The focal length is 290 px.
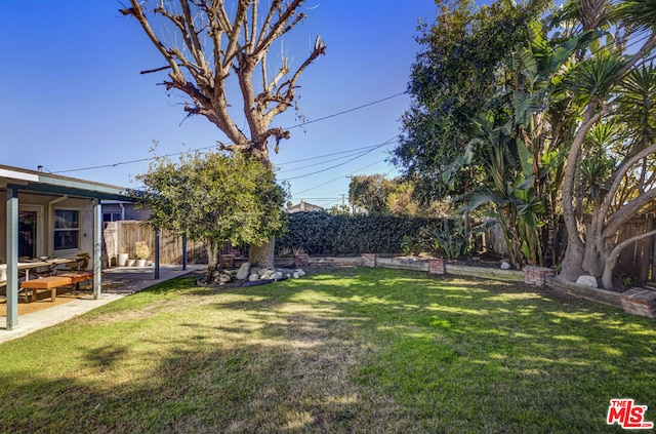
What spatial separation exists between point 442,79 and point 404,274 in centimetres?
573

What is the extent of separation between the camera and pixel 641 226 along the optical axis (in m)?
5.99

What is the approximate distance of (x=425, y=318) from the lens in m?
4.70

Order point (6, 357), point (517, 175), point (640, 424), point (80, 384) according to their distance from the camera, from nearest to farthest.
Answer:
1. point (640, 424)
2. point (80, 384)
3. point (6, 357)
4. point (517, 175)

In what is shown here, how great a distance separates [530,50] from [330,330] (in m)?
7.02

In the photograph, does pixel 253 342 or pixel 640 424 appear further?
pixel 253 342

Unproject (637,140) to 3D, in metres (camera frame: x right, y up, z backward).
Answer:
(6.36, 1.58, -5.87)

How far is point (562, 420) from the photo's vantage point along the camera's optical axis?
7.38 ft

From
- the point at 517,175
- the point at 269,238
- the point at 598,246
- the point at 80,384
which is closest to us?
the point at 80,384

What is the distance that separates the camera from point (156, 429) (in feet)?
7.43

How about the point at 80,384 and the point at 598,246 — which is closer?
the point at 80,384

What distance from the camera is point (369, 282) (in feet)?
24.8

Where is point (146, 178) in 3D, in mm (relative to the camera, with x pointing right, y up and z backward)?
(-4353, 932, -6824)

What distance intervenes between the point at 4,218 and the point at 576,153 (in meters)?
14.7

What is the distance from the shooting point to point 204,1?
7391 mm

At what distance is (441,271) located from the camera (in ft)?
27.7

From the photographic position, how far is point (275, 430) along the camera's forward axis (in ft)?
7.31

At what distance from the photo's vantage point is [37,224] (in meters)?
9.44

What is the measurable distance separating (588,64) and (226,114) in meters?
8.59

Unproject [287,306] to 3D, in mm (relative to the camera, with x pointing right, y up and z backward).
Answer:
(-801, -1763, -5641)

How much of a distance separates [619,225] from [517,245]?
7.11 feet

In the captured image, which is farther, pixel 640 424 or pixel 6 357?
pixel 6 357

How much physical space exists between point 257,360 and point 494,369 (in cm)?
263
